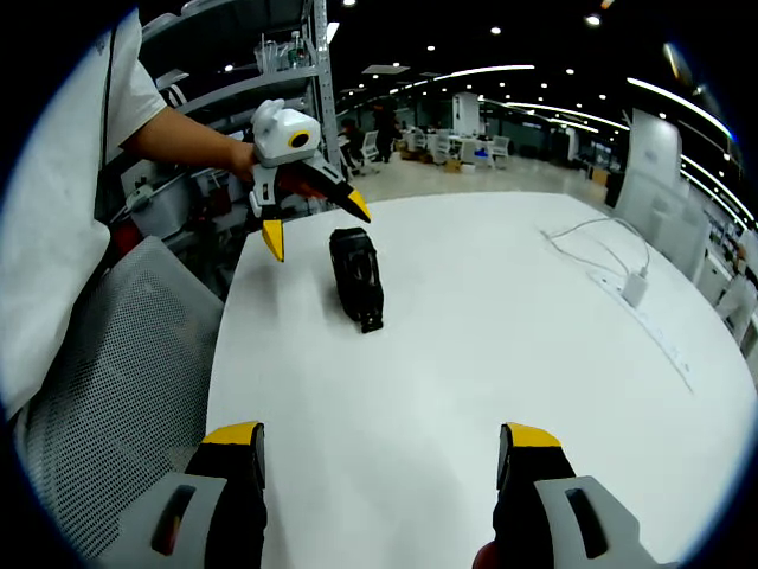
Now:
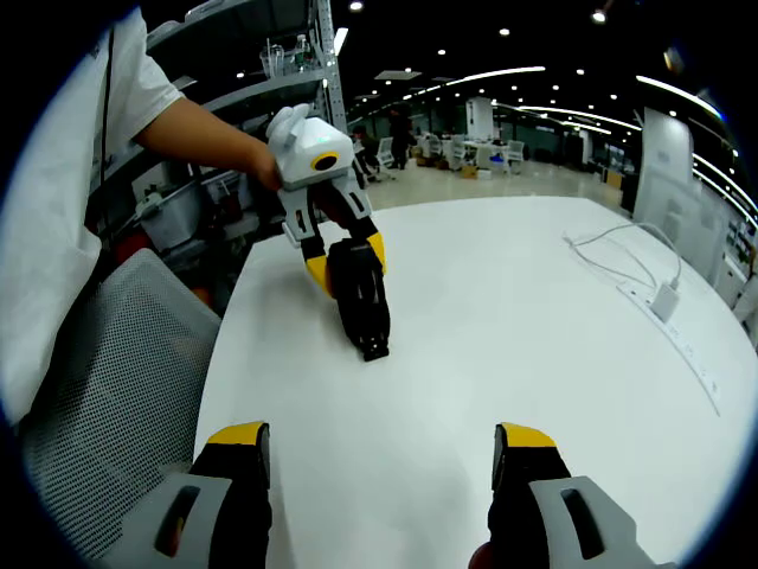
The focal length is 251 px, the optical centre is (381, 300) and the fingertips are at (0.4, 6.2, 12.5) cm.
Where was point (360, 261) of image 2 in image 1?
[358, 247]
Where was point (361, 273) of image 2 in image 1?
[360, 257]
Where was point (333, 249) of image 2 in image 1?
[334, 236]
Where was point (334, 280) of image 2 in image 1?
[335, 263]
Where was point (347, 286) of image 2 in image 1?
[347, 268]
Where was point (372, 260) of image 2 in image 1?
[369, 246]
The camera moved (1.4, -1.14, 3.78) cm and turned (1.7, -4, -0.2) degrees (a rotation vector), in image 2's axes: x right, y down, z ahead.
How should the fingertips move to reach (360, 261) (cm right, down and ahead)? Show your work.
Match in image 1: (358, 247)
Lens distortion: small
With the camera's turn undone = (358, 247) rotated by (-1.7, 4, 0.2) degrees = (376, 255)
Disparity in x = 376 - 360 = 16 px
Pixels from centre = 376 - 381 = -5 px
Depth = (focal length * move right - pixels from centre * move ahead) / disparity = (251 * 1.4 - (-5) * 3.78) / 16 = (351.4 - (-18.9)) / 16 = 370.3 / 16 = 23.1 cm
Right of the camera = (x - centre x) * depth / focal length = (360 - 381) * 23.1 / 251 = -1.9 cm
Down from the camera = (y - centre y) * depth / focal length = (261 - 300) * 23.1 / 251 = -3.6 cm
From the fingertips = (right, down, depth) - fingertips = (-1.9, -3.6, 23.1) - (0.4, 6.2, 12.5) = (-2.3, -9.8, 10.6) cm
Is that point where the fingertips would close? no
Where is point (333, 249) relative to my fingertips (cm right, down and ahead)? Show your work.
Match in image 1: (334, 236)
Lens distortion: small
With the camera's turn undone = (334, 236) rotated by (-1.7, 4, 0.2) degrees = (352, 244)
Disparity in x = 352 - 333 = 19 px
Pixels from centre = 352 - 381 = -29 px
Depth = (focal length * move right - pixels from centre * move ahead) / disparity = (251 * 1.4 - (-29) * 3.78) / 19 = (351.4 - (-109.62)) / 19 = 461.02 / 19 = 24.3 cm
Right of the camera ≈ -4.8 cm
Down from the camera ≈ -5.1 cm
From the fingertips = (right, down, depth) - fingertips = (-4.8, -5.1, 24.3) - (0.4, 6.2, 12.5) = (-5.2, -11.3, 11.8) cm
Is that point where the fingertips would close? no
